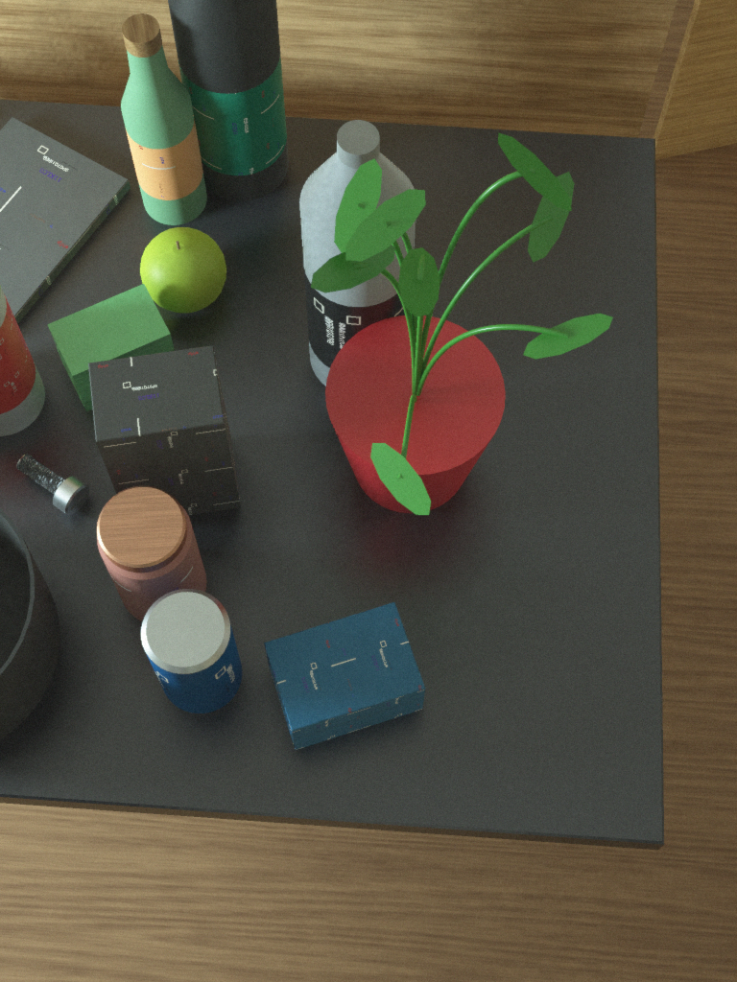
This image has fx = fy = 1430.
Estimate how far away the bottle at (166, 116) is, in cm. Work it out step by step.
True size ≈ 5.8 cm
Edges: (126, 126), (192, 111)
Size in the image = √((192 − 126)² + (126 − 111)²) = 68 px
Distance = focal length × true size / size in the image = 1430 × 5.8 / 68 = 122.0 cm
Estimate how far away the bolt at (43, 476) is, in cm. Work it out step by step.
True size ≈ 6.8 cm
Edges: (18, 460), (84, 504)
Size in the image = √((84 − 18)² + (504 − 460)²) = 79 px
Distance = focal length × true size / size in the image = 1430 × 6.8 / 79 = 123.1 cm
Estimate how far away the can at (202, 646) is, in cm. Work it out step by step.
True size ≈ 6.4 cm
Edges: (153, 669), (233, 632)
Size in the image = √((233 − 153)² + (669 − 632)²) = 88 px
Distance = focal length × true size / size in the image = 1430 × 6.4 / 88 = 104.0 cm
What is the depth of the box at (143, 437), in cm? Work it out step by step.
True size ≈ 9.9 cm
Edges: (97, 444), (228, 426)
Size in the image = √((228 − 97)² + (444 − 426)²) = 132 px
Distance = focal length × true size / size in the image = 1430 × 9.9 / 132 = 107.2 cm
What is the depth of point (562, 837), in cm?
111.5
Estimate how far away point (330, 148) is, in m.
1.37
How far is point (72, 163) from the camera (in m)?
1.35
